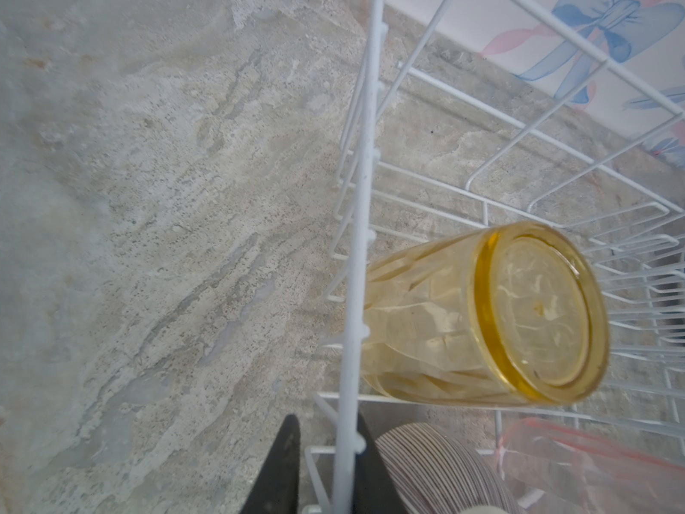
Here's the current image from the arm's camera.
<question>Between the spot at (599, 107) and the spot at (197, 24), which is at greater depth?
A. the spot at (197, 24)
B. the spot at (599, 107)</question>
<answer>B.</answer>
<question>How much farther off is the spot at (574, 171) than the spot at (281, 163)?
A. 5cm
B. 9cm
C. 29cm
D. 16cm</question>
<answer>D.</answer>
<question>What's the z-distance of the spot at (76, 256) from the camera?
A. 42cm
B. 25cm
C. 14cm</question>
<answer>C.</answer>
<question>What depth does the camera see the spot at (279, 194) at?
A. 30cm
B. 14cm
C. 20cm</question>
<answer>C.</answer>
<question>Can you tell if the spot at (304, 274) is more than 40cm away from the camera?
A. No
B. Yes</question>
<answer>A.</answer>
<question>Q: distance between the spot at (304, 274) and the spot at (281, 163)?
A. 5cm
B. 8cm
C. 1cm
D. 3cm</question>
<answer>B.</answer>
